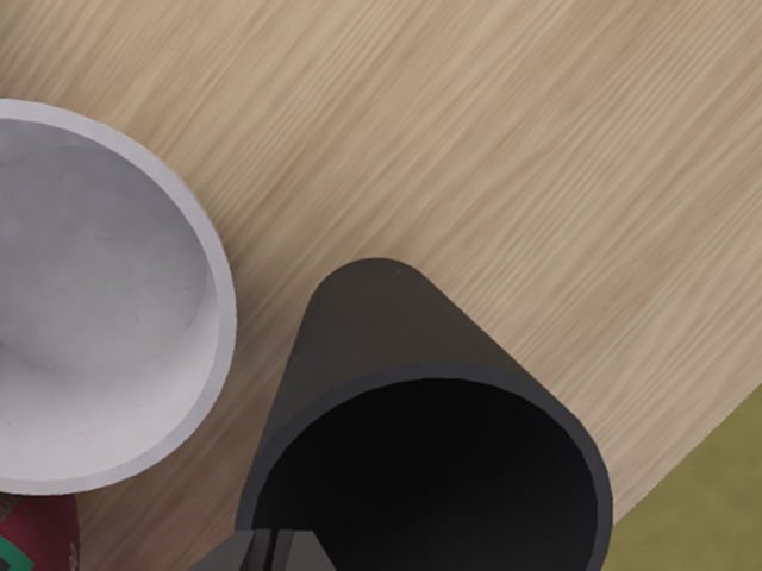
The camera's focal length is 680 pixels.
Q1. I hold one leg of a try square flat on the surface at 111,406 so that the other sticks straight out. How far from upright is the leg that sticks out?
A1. 77°

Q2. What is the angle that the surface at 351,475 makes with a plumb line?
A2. 5°

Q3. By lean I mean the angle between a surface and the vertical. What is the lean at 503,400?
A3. 5°

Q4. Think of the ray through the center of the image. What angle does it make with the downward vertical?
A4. 17°

